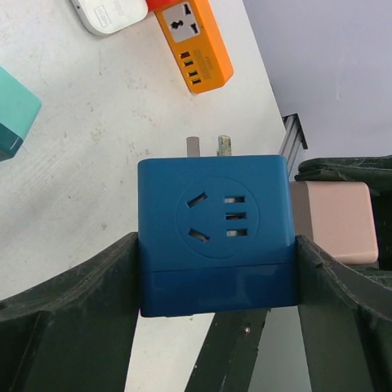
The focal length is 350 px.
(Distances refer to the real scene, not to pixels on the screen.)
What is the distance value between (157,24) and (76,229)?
243 millimetres

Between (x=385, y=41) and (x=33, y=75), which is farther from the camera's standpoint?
(x=385, y=41)

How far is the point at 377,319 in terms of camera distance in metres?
0.059

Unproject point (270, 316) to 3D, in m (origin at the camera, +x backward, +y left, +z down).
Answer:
(-0.563, -0.123, 0.196)

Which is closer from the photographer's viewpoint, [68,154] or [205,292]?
[205,292]

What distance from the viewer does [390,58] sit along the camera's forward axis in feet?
2.027

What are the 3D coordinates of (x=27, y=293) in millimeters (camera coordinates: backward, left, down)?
(-90, 41, 24)

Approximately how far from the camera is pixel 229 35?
53.6cm

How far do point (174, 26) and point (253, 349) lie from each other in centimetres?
42.8

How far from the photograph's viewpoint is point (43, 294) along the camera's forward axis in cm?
8.9

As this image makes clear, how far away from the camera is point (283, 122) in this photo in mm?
772

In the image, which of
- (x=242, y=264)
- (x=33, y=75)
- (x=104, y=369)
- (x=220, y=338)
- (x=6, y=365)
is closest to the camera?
(x=6, y=365)

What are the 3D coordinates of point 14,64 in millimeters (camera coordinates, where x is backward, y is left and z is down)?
(-251, 121, -88)

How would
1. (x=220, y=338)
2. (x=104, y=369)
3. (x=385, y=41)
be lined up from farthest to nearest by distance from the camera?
(x=385, y=41)
(x=220, y=338)
(x=104, y=369)

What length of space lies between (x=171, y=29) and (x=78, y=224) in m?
0.239

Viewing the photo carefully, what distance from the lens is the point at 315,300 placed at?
10.3 centimetres

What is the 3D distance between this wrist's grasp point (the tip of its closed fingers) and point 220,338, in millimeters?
320

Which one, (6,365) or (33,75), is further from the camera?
(33,75)

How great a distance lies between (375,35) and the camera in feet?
1.982

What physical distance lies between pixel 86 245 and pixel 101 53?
16.5cm

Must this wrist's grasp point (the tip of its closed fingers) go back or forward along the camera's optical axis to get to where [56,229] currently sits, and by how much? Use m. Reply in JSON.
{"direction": "forward", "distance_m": 0.116}

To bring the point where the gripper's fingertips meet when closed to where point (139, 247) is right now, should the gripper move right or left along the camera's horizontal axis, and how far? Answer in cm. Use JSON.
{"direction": "left", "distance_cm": 3.0}

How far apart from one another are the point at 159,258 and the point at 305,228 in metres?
0.067

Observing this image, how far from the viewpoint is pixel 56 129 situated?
0.894 ft

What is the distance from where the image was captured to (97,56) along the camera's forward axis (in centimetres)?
31.3

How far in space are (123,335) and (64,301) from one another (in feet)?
0.143

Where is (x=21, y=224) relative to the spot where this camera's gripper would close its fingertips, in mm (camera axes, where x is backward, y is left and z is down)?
(-94, 124, 0)
